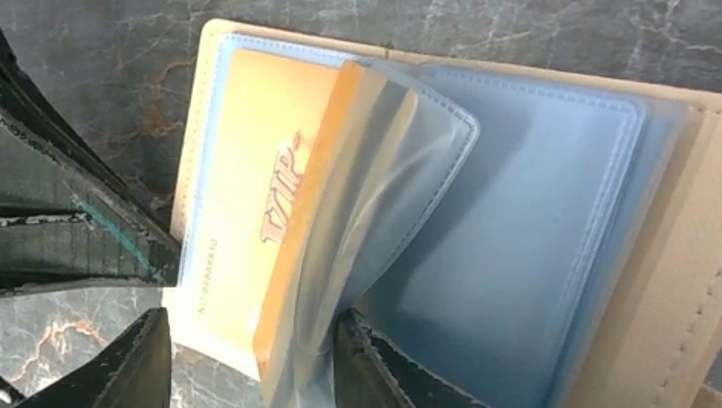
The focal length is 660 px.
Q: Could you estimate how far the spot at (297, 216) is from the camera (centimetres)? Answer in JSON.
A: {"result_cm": 14.9}
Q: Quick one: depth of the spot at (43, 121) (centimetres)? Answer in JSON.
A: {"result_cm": 17.9}
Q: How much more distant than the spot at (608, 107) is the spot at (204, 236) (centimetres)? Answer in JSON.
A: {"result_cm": 5.5}
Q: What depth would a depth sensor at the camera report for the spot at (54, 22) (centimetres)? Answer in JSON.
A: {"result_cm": 23.3}
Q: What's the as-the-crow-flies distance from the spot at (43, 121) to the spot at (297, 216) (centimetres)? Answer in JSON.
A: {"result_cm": 8.6}
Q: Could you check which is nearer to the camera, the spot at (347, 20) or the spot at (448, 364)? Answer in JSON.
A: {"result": "spot at (448, 364)"}
